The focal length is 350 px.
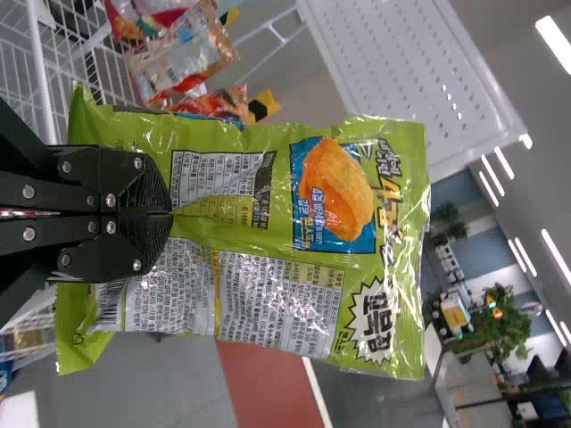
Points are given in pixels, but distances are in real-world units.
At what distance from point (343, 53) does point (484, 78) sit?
0.700ft

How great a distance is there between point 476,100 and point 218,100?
0.410 metres

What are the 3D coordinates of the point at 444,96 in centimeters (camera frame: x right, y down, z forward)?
(21.8, -16.3, 49.2)

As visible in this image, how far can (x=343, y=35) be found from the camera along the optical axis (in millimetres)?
572

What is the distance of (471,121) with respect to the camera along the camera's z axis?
47.3cm

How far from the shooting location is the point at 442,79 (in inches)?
19.51

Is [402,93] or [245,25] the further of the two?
[245,25]

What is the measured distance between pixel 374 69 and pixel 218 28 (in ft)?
1.026

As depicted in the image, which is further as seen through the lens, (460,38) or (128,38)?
(128,38)

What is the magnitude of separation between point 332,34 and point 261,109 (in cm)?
20.3

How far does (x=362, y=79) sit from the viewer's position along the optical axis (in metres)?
0.547

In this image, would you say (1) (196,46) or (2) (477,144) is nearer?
(2) (477,144)

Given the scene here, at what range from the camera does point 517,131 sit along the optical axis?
44.7 cm

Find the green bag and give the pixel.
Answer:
(294, 241)

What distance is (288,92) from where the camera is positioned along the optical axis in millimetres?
1805

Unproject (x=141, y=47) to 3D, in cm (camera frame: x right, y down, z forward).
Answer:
(-29.7, -33.0, 69.9)

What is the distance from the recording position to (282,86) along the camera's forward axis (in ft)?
6.023

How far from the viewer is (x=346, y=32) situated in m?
0.569
